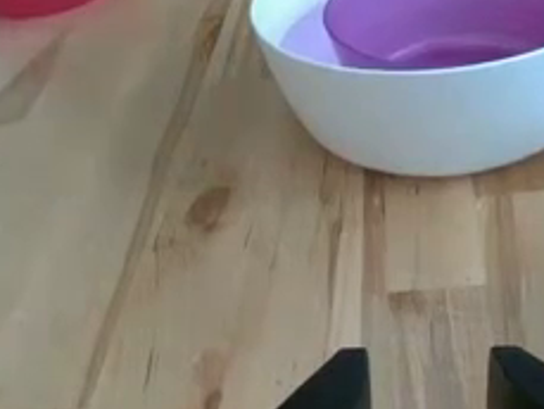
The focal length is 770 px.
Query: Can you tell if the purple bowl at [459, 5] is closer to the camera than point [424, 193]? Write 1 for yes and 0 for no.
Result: 0
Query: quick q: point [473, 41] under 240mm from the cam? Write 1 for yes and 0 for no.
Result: 0
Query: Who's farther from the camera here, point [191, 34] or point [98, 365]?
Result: Point [191, 34]
